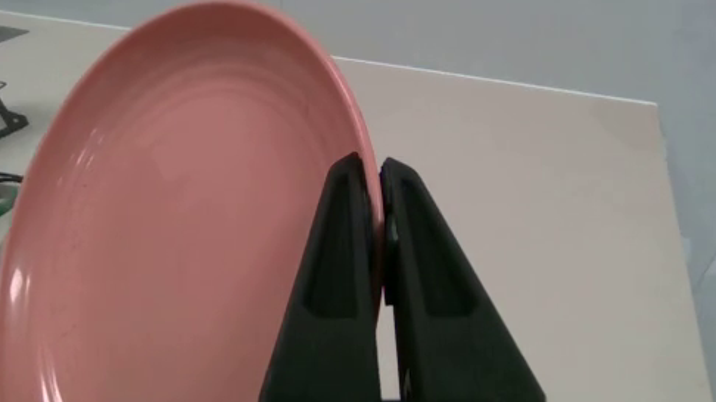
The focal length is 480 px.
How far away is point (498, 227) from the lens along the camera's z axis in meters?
0.492

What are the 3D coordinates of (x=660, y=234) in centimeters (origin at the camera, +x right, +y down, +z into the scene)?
(29.2, 3.3, 47.8)

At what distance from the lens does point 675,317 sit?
1.315 feet

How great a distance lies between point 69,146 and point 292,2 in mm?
763

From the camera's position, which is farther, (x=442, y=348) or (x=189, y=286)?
(x=189, y=286)

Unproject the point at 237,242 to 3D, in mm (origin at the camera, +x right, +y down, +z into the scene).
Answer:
(-39, 13, 153)

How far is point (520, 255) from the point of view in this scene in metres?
0.459

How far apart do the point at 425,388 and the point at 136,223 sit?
0.460ft

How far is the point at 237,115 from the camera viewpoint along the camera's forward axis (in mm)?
158

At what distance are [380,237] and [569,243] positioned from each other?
0.419 metres

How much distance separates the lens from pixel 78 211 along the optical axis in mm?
182

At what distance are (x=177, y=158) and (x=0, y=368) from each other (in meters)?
0.101

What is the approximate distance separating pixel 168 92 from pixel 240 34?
39 mm

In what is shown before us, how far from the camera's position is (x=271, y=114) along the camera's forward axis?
151 mm

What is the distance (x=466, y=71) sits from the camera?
0.801 m

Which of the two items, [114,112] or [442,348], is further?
[114,112]

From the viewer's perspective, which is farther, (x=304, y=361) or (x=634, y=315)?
(x=634, y=315)

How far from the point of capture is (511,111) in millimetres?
685

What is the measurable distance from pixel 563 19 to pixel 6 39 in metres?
1.130

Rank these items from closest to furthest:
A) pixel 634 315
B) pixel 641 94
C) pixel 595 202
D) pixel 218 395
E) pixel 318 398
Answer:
1. pixel 318 398
2. pixel 218 395
3. pixel 634 315
4. pixel 595 202
5. pixel 641 94

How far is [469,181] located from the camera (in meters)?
0.555

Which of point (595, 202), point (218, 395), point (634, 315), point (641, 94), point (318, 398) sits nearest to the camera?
point (318, 398)

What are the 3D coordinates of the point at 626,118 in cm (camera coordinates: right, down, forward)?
(36.3, -11.2, 66.3)
